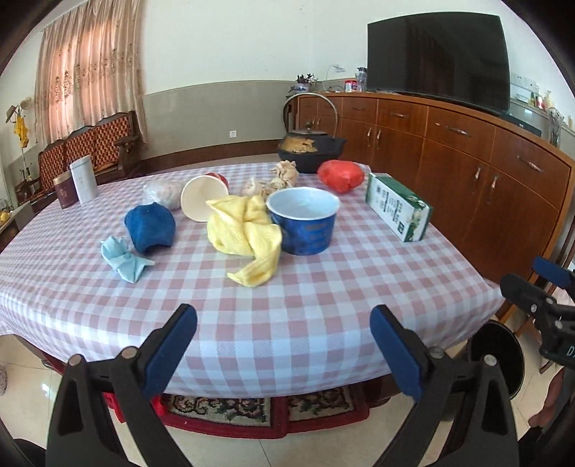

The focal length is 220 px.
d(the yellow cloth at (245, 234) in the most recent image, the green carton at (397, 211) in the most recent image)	20 centimetres.
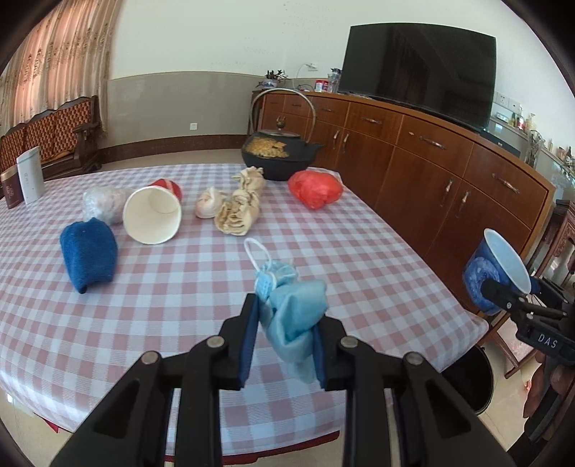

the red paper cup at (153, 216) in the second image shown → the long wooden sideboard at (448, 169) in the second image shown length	100 centimetres.
